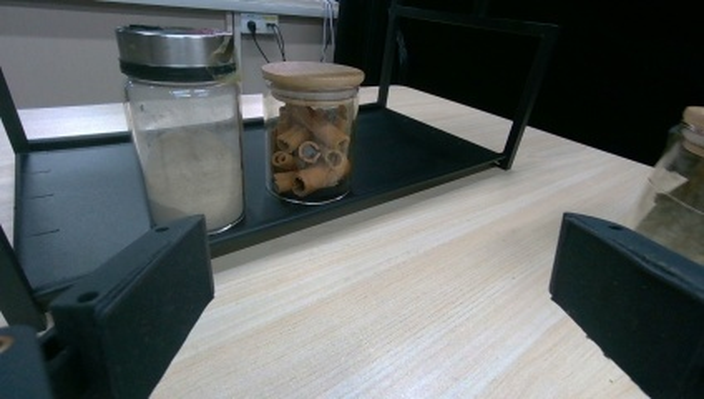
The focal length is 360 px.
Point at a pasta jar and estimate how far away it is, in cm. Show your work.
Position in the image: (311, 103)
Edge pixels: (268, 133), (352, 133)
Span in the image = 352 - 268 = 84 px
Physical span ≈ 7.0 cm
Distance from the camera = focal length × physical span / span in the image = 360 × 7.0 / 84 = 30.0 cm
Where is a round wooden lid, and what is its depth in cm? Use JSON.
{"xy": [294, 75], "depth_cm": 26.9}
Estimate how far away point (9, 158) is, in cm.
33.4
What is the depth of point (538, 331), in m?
0.22
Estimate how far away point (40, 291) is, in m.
0.19
